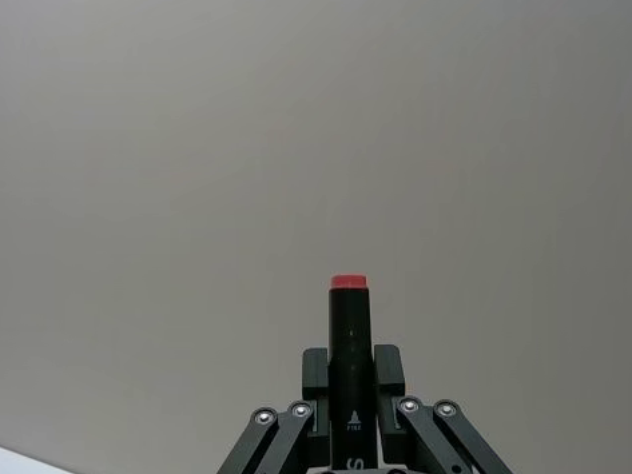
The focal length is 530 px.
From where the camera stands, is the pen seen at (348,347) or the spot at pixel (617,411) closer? Weighing the pen seen at (348,347) against the spot at pixel (617,411) for camera distance, the nearer is the pen seen at (348,347).
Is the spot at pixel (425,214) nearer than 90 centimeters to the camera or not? Yes
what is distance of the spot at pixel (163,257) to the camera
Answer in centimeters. The spot at pixel (163,257) appears at a camera distance of 49.0 centimeters.
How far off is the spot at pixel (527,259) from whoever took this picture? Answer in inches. The camera is separated from the spot at pixel (527,259) by 15.6 inches.
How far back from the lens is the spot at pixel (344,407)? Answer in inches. The camera sees the spot at pixel (344,407) at a depth of 5.8 inches.
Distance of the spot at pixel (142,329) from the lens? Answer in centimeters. In camera coordinates, the spot at pixel (142,329) has a depth of 52.5 centimeters.
